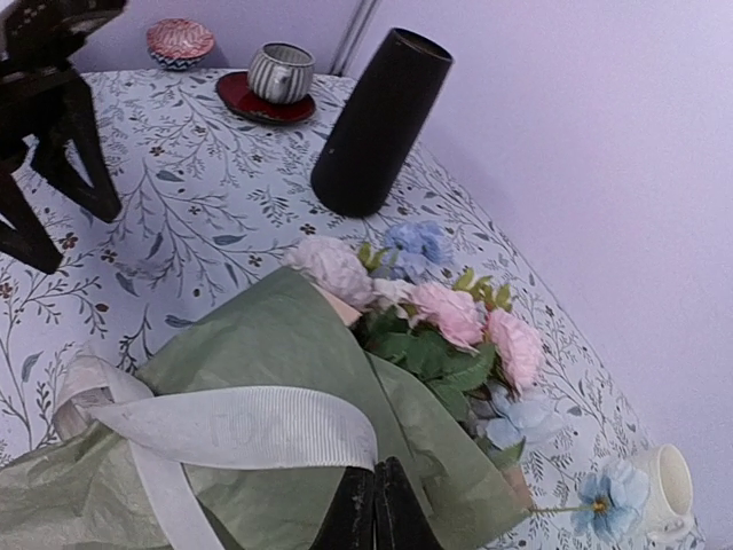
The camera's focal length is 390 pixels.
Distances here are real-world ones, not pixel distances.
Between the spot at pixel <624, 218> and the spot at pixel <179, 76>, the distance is 0.69 meters.
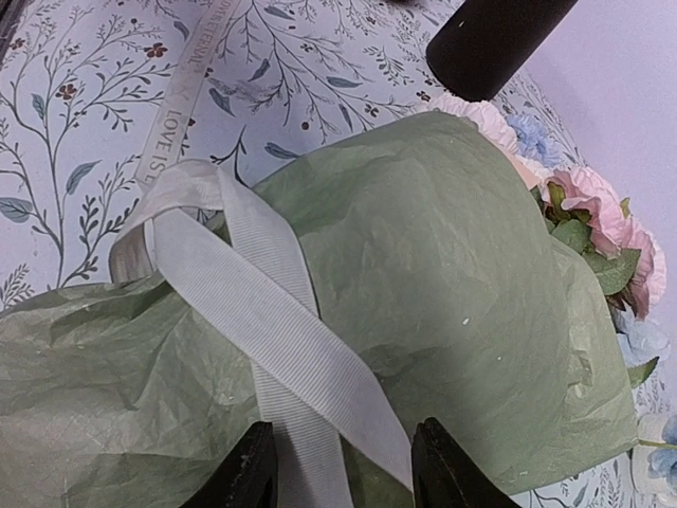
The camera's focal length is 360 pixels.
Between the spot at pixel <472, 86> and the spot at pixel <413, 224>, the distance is 0.29 meters.
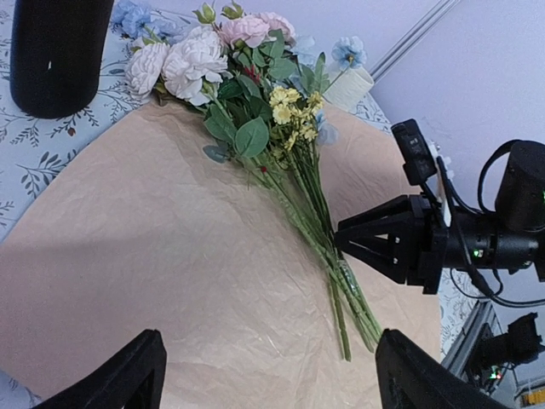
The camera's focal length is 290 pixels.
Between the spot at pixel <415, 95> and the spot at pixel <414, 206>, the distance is 0.64 meters.
